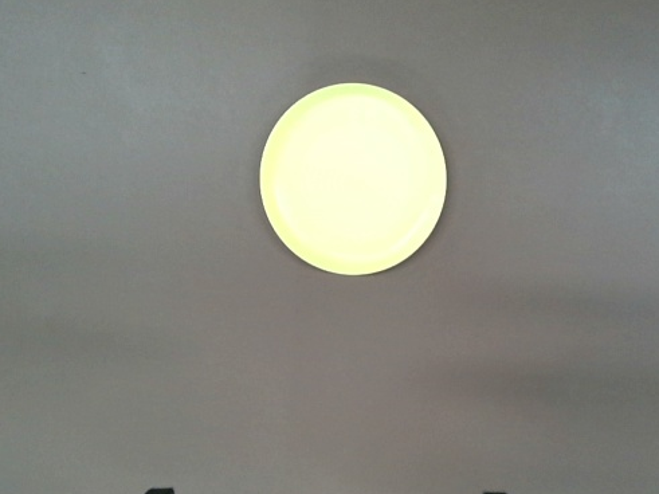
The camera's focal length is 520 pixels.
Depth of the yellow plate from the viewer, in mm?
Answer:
Roughly 519 mm.
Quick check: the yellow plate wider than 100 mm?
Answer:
yes
